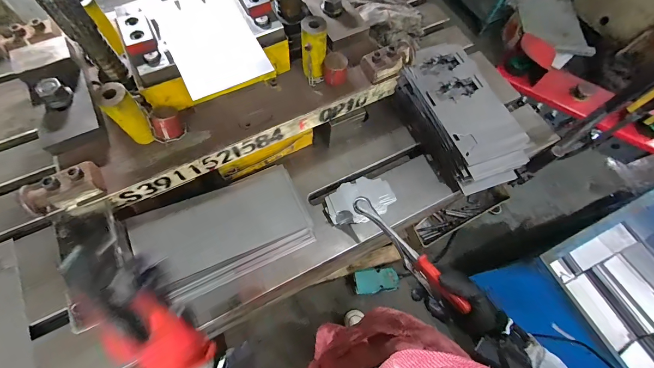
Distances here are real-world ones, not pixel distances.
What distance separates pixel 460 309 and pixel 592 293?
116.4cm

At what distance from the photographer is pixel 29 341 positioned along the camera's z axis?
0.481 m

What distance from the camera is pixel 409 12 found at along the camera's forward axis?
2.466 feet

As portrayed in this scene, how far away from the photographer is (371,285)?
4.349 feet

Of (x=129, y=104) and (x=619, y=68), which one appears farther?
(x=619, y=68)

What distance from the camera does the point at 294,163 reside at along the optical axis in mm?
637

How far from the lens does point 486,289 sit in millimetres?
1202

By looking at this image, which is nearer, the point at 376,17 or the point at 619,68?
the point at 376,17

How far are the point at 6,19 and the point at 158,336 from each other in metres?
0.873

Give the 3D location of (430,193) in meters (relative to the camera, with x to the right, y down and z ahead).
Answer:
(0.209, 0.019, 0.612)

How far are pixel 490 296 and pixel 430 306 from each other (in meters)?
0.939

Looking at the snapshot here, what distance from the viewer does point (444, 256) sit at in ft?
4.893

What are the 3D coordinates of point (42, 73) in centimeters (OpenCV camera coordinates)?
(-44.3, -17.2, 47.4)

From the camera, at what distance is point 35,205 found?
1.342 feet

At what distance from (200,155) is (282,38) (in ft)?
0.737

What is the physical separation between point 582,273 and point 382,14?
4.113 ft

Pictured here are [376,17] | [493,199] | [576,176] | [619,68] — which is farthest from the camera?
[619,68]

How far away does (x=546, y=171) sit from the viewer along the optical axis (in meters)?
1.483

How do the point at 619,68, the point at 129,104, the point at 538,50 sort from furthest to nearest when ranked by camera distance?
the point at 619,68, the point at 538,50, the point at 129,104

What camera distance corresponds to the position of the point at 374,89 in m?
0.553

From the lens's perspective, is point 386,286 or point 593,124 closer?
point 593,124

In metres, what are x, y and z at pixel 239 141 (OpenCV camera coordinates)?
(-0.141, -0.068, 0.492)

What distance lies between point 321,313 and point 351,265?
25.1 cm
